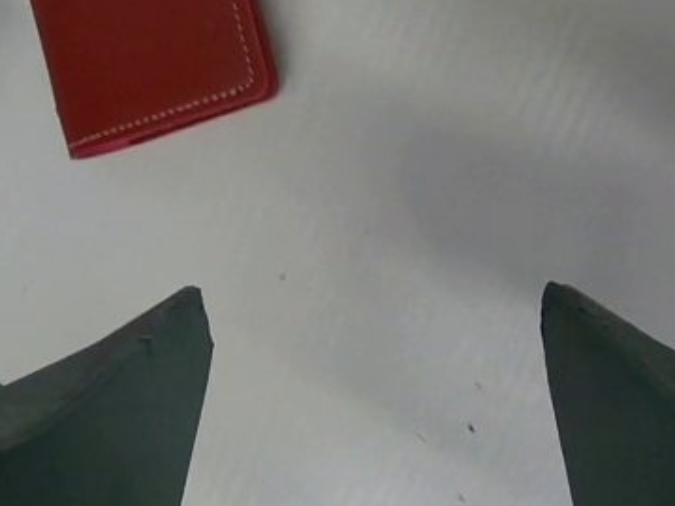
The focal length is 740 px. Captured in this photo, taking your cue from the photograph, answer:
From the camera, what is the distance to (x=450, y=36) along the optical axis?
7.59 inches

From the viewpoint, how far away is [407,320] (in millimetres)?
215

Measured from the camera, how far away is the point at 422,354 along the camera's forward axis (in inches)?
8.46

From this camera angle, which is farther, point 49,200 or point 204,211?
point 49,200

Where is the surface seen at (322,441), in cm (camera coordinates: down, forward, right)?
(5.9, 23.5, -0.4)

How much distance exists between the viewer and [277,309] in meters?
0.232

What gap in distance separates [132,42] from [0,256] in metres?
0.111

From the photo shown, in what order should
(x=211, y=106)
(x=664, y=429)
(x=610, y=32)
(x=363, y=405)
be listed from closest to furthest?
(x=664, y=429)
(x=610, y=32)
(x=211, y=106)
(x=363, y=405)

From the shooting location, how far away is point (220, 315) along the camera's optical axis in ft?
0.791

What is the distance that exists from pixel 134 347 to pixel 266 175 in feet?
0.394

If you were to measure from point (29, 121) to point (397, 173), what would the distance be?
0.446 ft

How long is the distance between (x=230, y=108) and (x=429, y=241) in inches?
2.65

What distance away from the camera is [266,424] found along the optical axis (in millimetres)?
242

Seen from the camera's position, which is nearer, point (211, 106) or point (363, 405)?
point (211, 106)

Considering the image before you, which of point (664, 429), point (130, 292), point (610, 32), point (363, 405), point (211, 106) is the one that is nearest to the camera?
point (664, 429)

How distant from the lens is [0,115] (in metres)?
0.263

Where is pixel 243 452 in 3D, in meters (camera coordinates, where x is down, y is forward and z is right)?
(0.066, 0.248, -0.031)

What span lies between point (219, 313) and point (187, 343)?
0.358ft

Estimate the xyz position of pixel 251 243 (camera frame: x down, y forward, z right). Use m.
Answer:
(-0.003, 0.231, -0.027)

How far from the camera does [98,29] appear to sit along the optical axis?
8.45 inches

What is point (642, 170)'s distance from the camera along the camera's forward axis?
0.180m

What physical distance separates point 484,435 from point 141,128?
0.133 m

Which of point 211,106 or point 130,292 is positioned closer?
point 211,106
